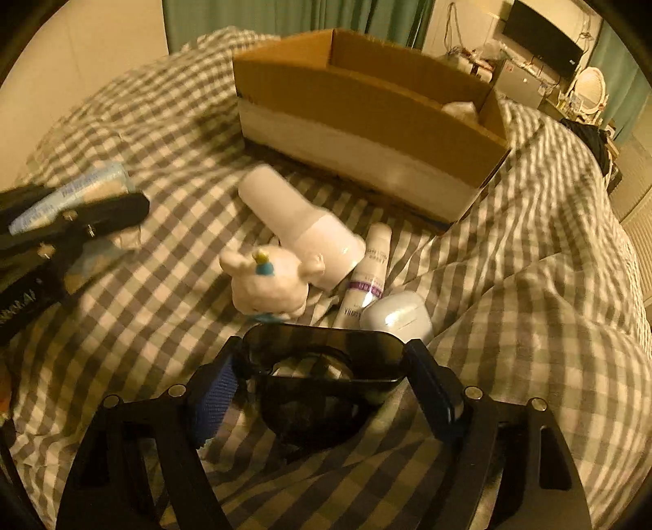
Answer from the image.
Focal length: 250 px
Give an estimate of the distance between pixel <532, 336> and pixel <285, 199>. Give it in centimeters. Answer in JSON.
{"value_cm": 19.2}
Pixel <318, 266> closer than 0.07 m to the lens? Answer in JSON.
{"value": false}
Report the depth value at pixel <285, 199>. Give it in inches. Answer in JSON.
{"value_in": 7.0}
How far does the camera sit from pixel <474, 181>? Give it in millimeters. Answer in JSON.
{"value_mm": 147}
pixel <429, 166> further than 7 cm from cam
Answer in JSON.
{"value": true}
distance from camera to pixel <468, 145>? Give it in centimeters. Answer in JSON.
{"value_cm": 12.8}
